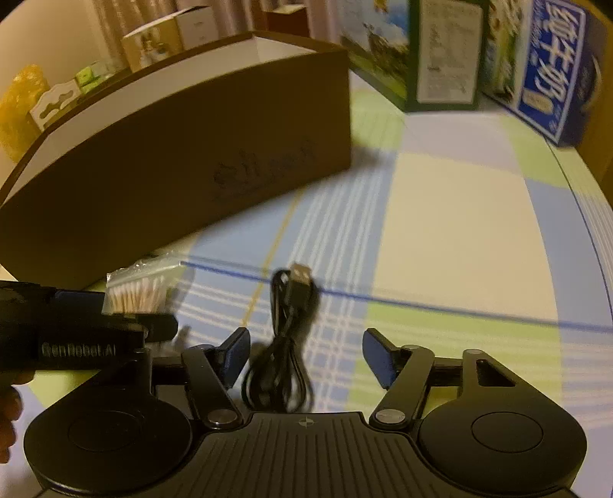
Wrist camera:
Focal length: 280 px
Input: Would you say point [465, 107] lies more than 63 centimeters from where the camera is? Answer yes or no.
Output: No
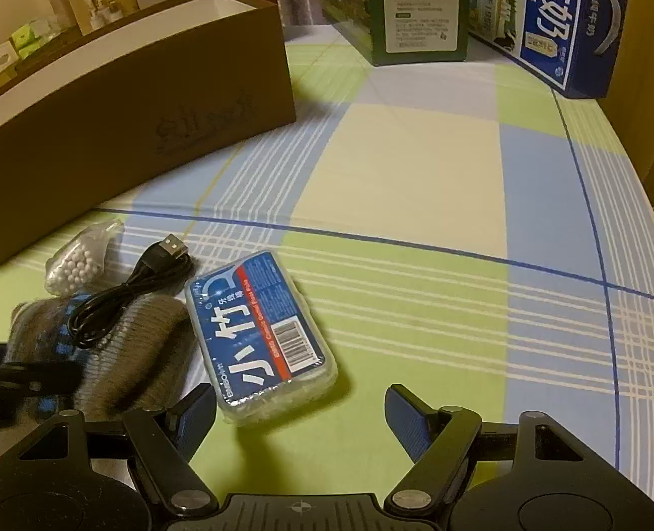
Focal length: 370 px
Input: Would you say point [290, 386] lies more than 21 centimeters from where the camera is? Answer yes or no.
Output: No
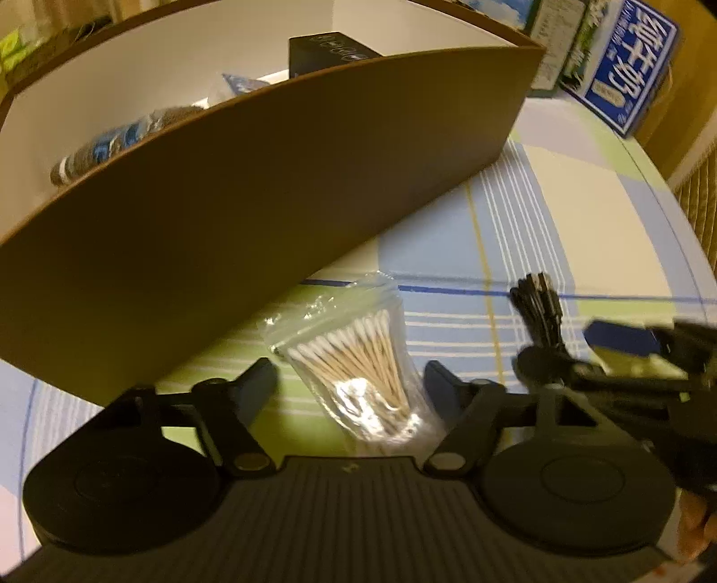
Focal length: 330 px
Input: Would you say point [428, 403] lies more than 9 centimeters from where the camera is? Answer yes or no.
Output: Yes
